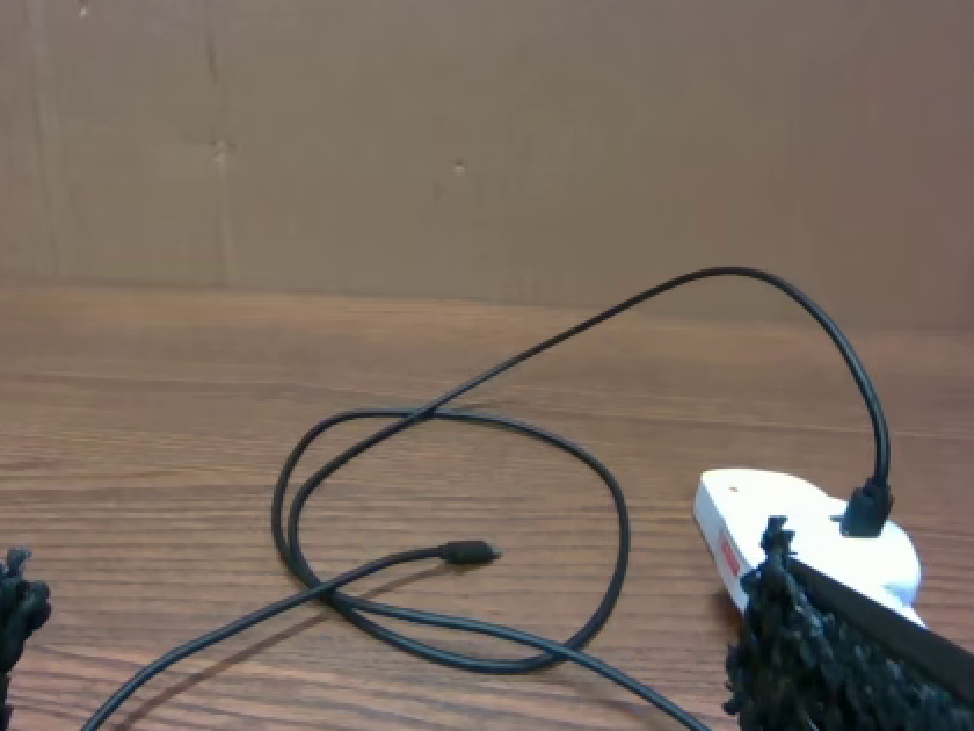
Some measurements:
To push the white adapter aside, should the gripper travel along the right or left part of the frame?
Right.

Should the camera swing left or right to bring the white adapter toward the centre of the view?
Right.

